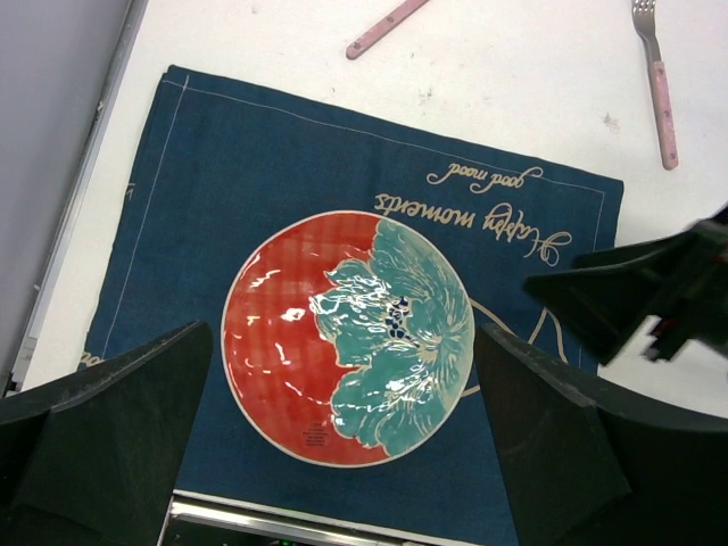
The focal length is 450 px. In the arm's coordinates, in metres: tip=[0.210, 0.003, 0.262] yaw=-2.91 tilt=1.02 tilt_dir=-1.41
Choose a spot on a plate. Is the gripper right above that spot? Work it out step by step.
Plate: at (349, 324)
Spot straight below the gripper: (323, 336)
Error right in the image ≈ 0.023 m
Error up in the image ≈ 0.010 m
Image right, in the arm's axes = (cos(yaw), sin(yaw)) = (cos(-2.91), sin(-2.91)) = (-0.973, -0.230)
Image up, in the arm's axes = (-sin(yaw), cos(yaw)) = (0.230, -0.973)
Move = error right × image right + error up × image up = 0.023 × (-0.973, -0.230) + 0.010 × (0.230, -0.973) = (-0.020, -0.015) m
New position = tip + move = (0.210, 0.003) + (-0.020, -0.015) = (0.190, -0.012) m
Length of the move = √((-0.020)² + (-0.015)²) = 0.025 m
Lined up (within 0.02 m)? 0.025 ≥ 0.02, so no
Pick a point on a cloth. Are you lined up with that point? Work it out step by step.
Cloth: at (241, 159)
Spot straight below the gripper: (323, 336)
Error right in the image ≈ -0.077 m
Error up in the image ≈ 0.161 m
Image right, in the arm's axes = (cos(yaw), sin(yaw)) = (cos(-2.91), sin(-2.91)) = (-0.973, -0.230)
Image up, in the arm's axes = (-sin(yaw), cos(yaw)) = (0.230, -0.973)
Move = error right × image right + error up × image up = -0.077 × (-0.973, -0.230) + 0.161 × (0.230, -0.973) = (0.112, -0.139) m
New position = tip + move = (0.210, 0.003) + (0.112, -0.139) = (0.322, -0.136) m
Length of the move = √(0.112² + (-0.139)²) = 0.179 m
Lined up (within 0.02 m)? 0.179 ≥ 0.02, so no
